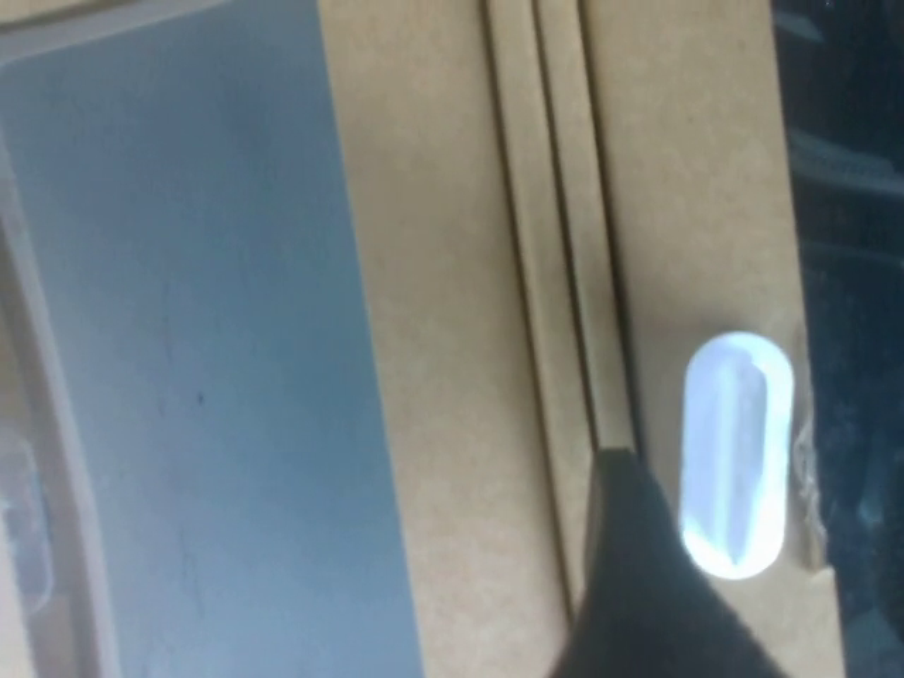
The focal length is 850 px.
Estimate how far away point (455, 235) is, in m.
0.131
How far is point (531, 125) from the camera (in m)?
0.128
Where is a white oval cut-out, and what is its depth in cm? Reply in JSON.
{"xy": [739, 380], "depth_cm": 13.2}
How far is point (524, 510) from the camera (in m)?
0.138
